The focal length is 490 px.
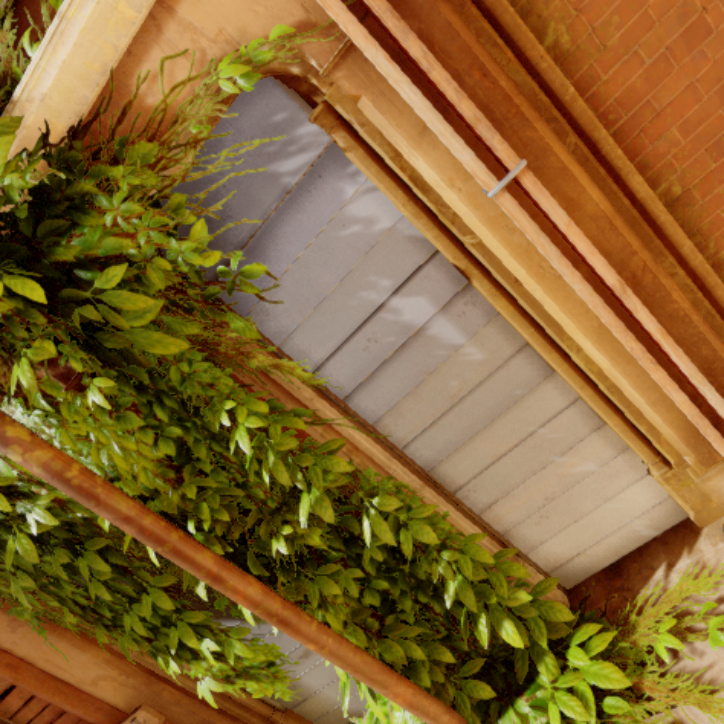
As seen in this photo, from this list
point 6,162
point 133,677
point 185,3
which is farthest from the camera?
point 133,677

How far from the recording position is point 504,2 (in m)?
2.28

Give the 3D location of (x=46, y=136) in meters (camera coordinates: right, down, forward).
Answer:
(-1.51, -1.09, 2.54)

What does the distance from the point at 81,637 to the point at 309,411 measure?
125 inches

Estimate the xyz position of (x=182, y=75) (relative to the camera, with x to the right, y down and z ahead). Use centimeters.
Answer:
(-84, -136, 244)

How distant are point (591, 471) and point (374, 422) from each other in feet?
5.24

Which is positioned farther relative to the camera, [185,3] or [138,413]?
[138,413]

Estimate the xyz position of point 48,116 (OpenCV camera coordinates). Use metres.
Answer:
(-1.49, -1.17, 2.51)

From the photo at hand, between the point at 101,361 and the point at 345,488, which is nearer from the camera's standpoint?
the point at 101,361

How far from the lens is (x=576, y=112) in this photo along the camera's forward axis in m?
2.41

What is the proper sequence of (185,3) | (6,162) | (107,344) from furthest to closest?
1. (107,344)
2. (6,162)
3. (185,3)

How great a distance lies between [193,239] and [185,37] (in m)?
0.92

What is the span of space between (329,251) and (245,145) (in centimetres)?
70

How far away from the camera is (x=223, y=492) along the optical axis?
3055mm

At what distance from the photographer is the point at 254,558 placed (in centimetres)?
313

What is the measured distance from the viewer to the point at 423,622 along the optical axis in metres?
3.41

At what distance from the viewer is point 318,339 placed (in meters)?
3.18

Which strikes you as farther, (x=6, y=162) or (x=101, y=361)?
(x=101, y=361)

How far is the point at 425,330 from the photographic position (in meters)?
3.08

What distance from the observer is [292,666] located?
4.55 meters

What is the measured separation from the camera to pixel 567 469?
338 cm

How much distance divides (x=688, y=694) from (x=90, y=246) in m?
4.19

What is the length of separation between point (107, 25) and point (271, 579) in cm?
313
